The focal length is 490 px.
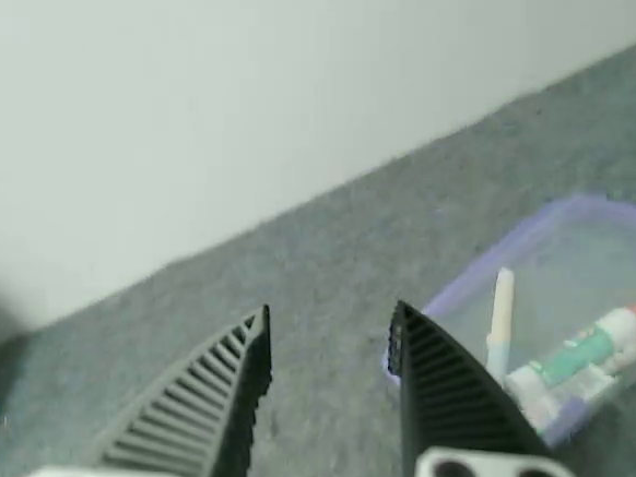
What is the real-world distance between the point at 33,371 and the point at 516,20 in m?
0.599

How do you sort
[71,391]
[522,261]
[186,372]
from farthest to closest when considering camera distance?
[71,391] → [522,261] → [186,372]

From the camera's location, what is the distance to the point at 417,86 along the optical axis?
512 mm

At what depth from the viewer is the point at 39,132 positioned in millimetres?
433

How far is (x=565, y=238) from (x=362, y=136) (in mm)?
226

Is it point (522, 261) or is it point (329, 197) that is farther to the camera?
point (329, 197)

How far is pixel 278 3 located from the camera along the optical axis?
0.435m

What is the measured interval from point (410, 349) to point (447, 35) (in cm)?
46.2

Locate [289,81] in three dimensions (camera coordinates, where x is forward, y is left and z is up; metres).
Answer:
(0.472, 0.028, 0.151)

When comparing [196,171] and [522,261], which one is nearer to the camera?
[522,261]

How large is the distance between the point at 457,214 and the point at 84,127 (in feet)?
1.133

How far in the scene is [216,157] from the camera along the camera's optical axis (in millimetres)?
491

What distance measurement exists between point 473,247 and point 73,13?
0.378 m

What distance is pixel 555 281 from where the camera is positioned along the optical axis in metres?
0.363

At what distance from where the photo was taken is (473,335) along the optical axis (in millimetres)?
350

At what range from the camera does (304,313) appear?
421 mm

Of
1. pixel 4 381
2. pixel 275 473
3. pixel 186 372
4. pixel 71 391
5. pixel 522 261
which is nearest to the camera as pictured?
pixel 186 372

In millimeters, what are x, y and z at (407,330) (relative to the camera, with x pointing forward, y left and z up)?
(114, -20, -21)

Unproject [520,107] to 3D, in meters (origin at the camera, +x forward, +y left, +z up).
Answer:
(0.541, -0.219, 0.142)

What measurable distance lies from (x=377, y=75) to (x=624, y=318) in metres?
0.313

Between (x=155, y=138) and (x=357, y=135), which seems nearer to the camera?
(x=155, y=138)

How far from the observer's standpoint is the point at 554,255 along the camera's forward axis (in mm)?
380

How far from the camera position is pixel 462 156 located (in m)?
0.511
